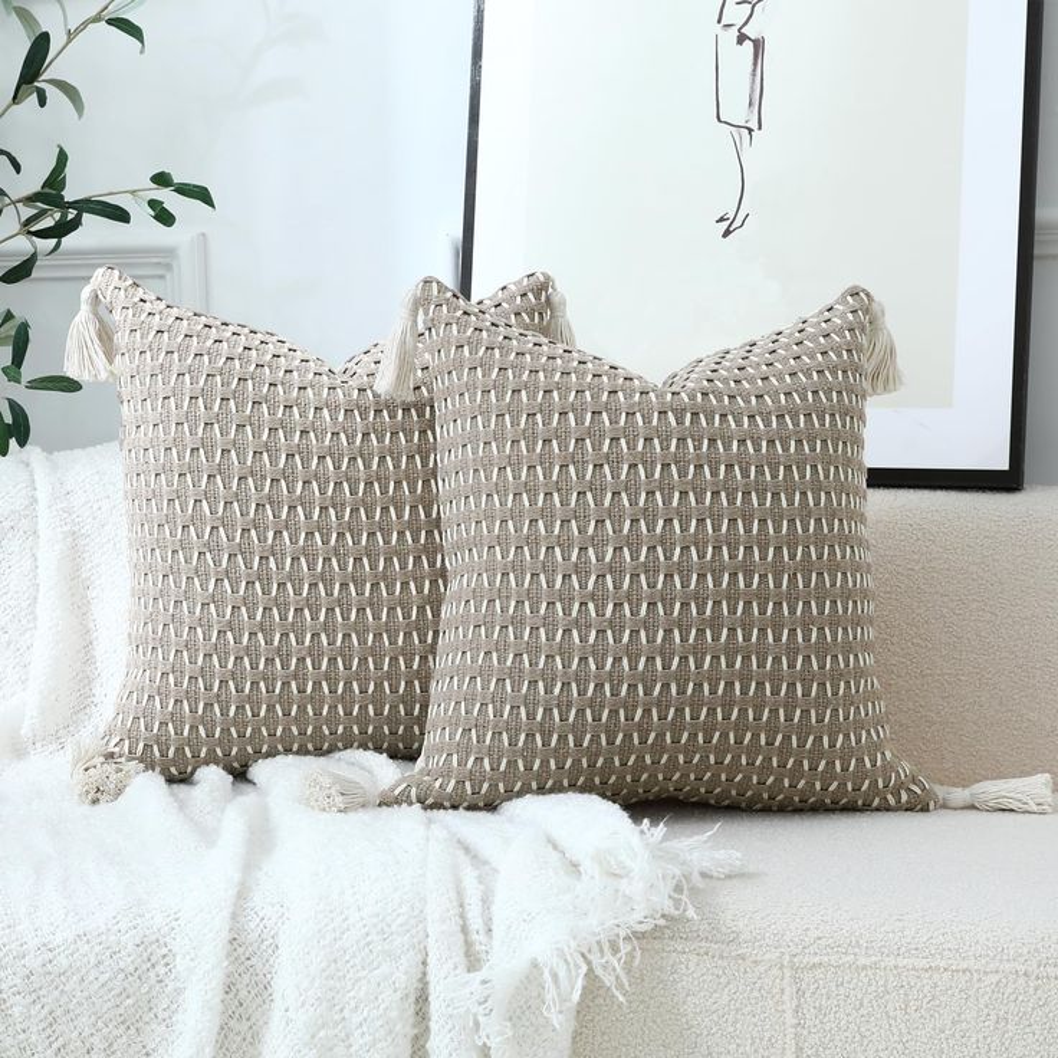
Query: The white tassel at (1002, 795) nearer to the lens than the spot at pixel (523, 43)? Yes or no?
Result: Yes
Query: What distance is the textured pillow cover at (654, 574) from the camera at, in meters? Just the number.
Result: 1.44
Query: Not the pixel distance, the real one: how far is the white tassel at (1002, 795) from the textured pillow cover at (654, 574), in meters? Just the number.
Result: 0.40
